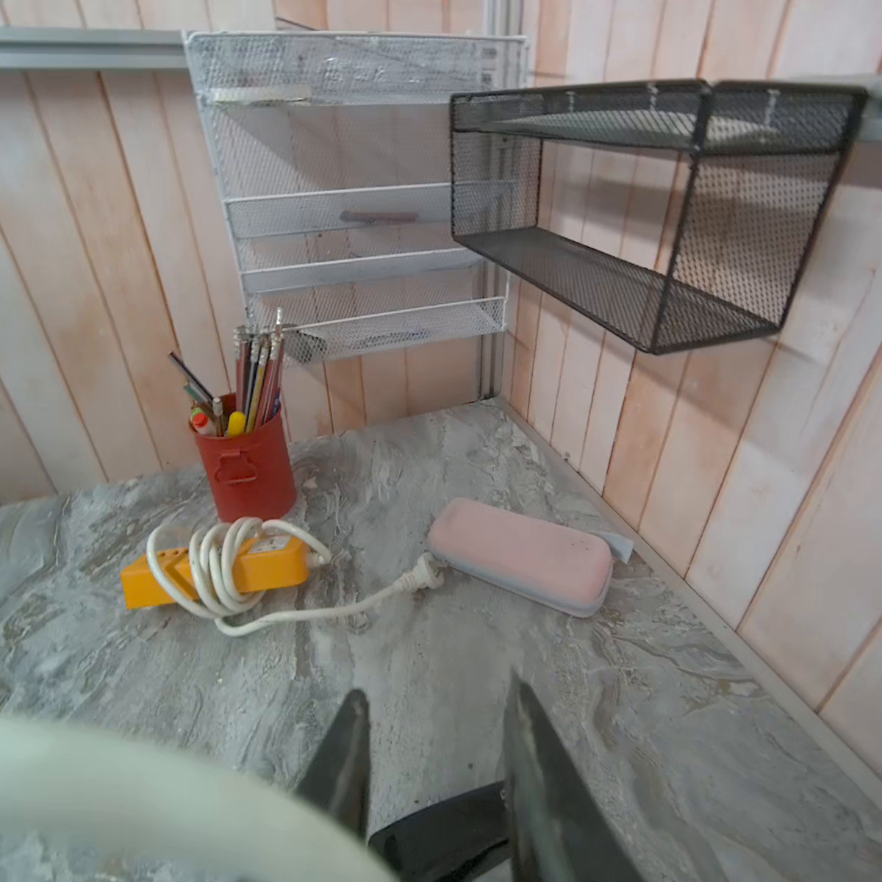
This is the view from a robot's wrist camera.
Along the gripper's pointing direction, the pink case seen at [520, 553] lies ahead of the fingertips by 308 mm.
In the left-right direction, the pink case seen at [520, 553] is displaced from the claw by 70 mm right.
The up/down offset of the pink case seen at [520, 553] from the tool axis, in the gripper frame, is 213 mm down.
